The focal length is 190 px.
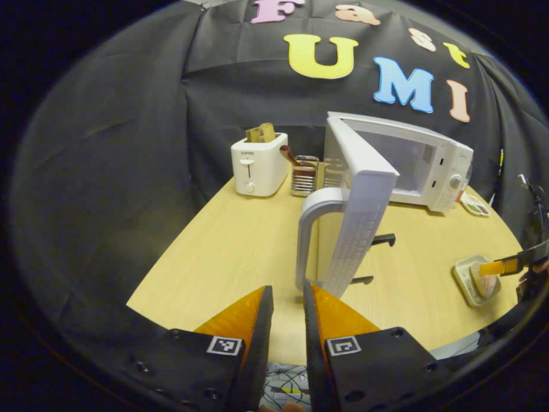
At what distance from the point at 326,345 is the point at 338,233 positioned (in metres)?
0.10

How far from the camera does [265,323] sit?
8.7 centimetres

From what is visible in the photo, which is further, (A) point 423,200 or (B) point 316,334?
(A) point 423,200

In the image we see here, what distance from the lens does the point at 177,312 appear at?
0.24 m

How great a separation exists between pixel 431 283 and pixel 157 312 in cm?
52.6

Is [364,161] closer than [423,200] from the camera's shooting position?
Yes

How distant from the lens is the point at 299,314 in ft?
0.80

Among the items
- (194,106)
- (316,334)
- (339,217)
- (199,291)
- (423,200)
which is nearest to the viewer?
(316,334)

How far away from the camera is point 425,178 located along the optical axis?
16.70 inches

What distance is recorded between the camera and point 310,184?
530 mm

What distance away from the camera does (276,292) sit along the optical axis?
0.28 meters

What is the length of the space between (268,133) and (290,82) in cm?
41.5

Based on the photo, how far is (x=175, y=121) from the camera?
2.348 ft

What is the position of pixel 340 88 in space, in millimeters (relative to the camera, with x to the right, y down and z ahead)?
(299, -637, 683)

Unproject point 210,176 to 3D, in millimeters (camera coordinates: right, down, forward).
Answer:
(-358, -188, 990)

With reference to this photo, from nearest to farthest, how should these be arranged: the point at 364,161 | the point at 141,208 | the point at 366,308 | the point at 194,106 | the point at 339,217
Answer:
1. the point at 364,161
2. the point at 339,217
3. the point at 366,308
4. the point at 141,208
5. the point at 194,106

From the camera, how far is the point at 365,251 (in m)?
0.15

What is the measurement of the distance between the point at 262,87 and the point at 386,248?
2.862 feet

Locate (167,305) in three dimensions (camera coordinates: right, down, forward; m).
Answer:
(-0.193, 0.196, 0.245)

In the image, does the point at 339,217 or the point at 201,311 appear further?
the point at 201,311

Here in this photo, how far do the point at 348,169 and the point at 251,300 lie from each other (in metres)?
0.13

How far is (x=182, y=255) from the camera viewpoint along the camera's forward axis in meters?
0.36

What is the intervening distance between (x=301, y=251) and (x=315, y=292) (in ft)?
0.20
